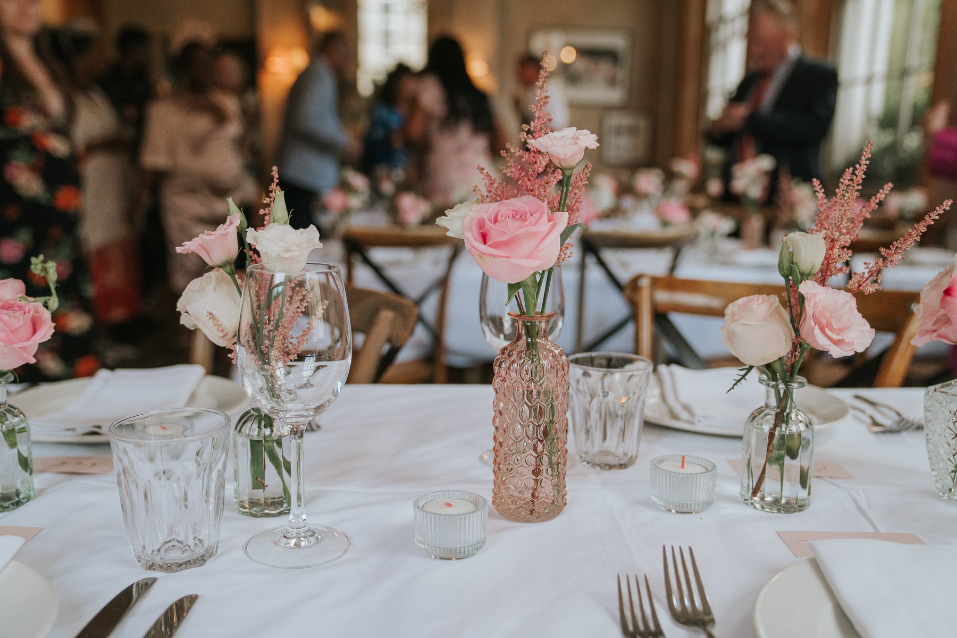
The maximum extent of the small flower arrangement at pixel x=816, y=299 is roughly 8.4 inches.
In real life, the wine glass at pixel x=294, y=385 is about 7.1 inches long.
Of the white dinner plate at pixel x=73, y=388 and the small flower arrangement at pixel x=816, y=299, the one farther from the camera is the white dinner plate.
The wine glass at pixel x=294, y=385 is at a depth of 26.2 inches.
For the white folded napkin at pixel x=122, y=398 versus the pink astilbe sprig at pixel x=535, y=167, the deeper object is the white folded napkin.
